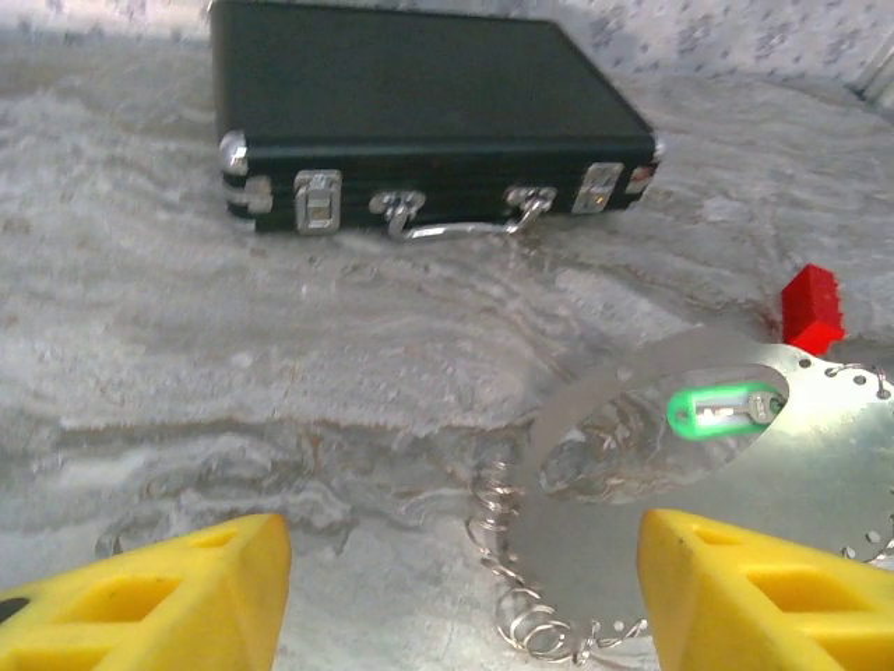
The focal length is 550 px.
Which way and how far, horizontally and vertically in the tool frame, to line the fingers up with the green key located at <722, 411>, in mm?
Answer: Go 114 millimeters to the right and 59 millimeters down.
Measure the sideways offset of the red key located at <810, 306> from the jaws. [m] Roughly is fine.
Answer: From here, 0.24 meters to the right.
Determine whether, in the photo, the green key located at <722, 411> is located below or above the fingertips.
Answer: In the photo, the green key located at <722, 411> is above the fingertips.
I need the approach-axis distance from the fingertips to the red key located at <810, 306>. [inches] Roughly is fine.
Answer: Something like 11 inches.
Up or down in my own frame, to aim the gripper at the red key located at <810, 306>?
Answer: In gripper coordinates, the vertical direction toward the red key located at <810, 306> is down.
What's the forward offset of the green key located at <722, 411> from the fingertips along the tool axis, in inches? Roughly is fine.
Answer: 5 inches in the pointing direction.
